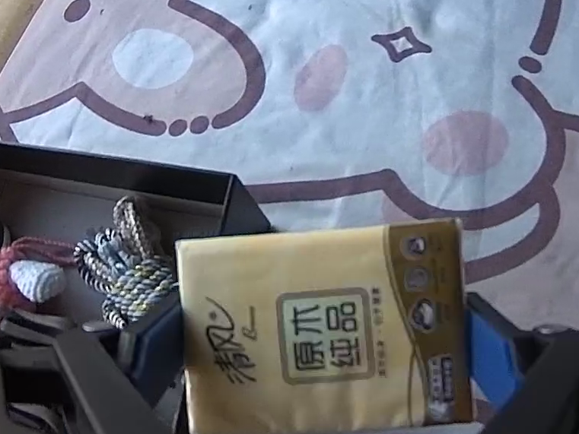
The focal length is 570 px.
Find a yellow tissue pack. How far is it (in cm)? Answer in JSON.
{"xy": [337, 330], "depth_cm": 12.2}
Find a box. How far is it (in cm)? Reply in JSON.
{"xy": [45, 192], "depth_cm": 31.5}
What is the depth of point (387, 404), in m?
0.118
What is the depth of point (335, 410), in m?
0.118
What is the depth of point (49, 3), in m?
0.406
